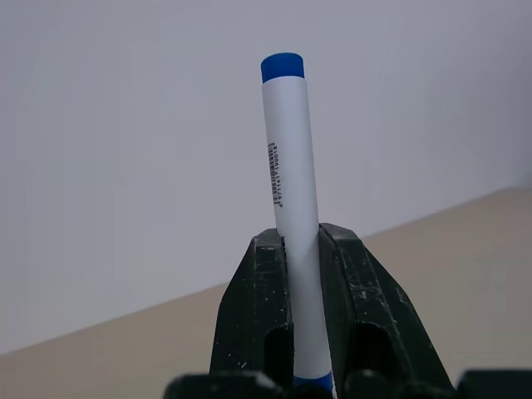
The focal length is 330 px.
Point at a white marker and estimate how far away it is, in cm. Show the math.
Pixel: (293, 199)
Opposite edges: (276, 225), (318, 221)
Apparent span = √((318 - 276)² + (225 - 221)²) = 42 px
Physical span ≈ 1.2 cm
Distance from the camera = focal length · physical span / apparent span = 330 · 1.2 / 42 = 9.4 cm
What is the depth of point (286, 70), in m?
0.089
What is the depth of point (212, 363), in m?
0.059
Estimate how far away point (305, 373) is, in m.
0.092
